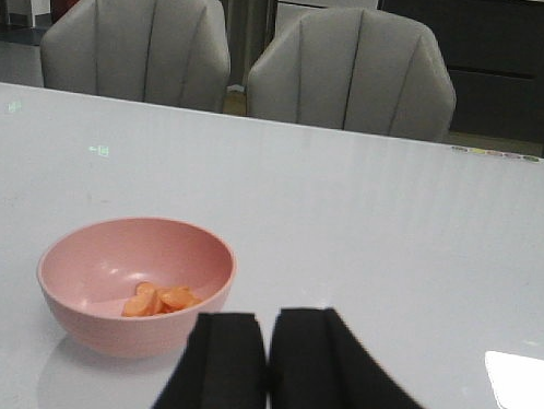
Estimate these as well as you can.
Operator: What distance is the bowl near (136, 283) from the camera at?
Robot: That's 42.5 cm.
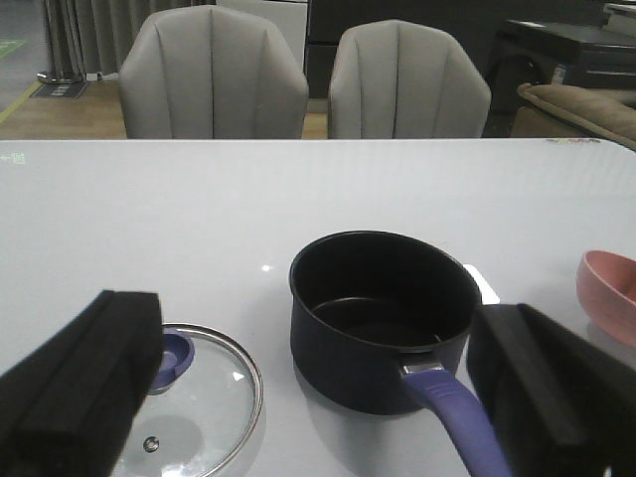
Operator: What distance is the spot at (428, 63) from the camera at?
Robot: That's 140.7 cm.
